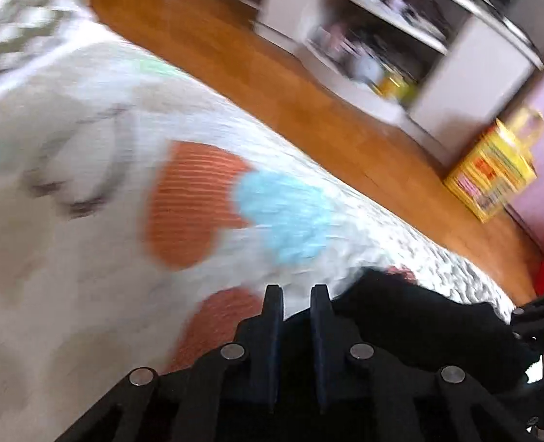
* **Euclidean distance the surface at <434, 188> to the polished wooden floor @ <224, 39>:** 127.0 centimetres.
* **depth of the polished wooden floor @ <224, 39>:** 135.0 centimetres.
* **distance from the surface at <487, 12> to the surface at <365, 260>:** 109.2 centimetres.
* **sensor-to-bed @ <69, 141> distance:** 24.4 centimetres.
* **the surface at <93, 368> depth estimate:** 16.6 centimetres.
* **the surface at <94, 270> depth from viewpoint:** 19.9 centimetres.
